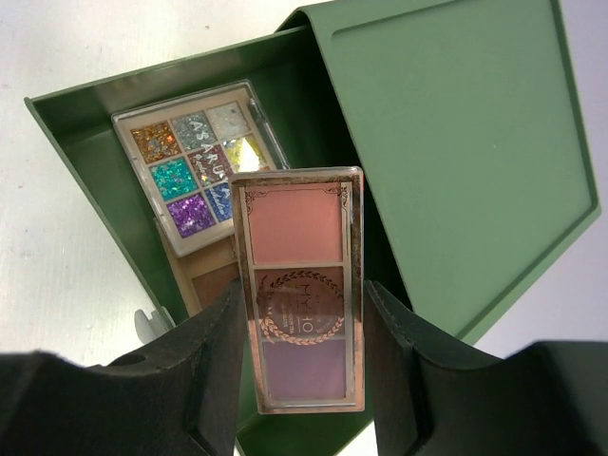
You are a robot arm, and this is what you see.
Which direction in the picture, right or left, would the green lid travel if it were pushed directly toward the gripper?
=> left
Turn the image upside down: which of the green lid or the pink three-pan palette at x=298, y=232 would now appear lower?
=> the green lid
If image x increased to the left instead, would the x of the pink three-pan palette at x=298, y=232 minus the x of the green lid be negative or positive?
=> positive
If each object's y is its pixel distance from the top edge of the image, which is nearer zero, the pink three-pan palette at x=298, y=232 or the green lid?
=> the green lid
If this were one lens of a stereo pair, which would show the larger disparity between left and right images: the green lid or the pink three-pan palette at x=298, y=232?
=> the pink three-pan palette
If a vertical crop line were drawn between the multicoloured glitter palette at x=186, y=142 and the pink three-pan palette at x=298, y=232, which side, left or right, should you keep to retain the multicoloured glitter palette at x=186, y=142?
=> left
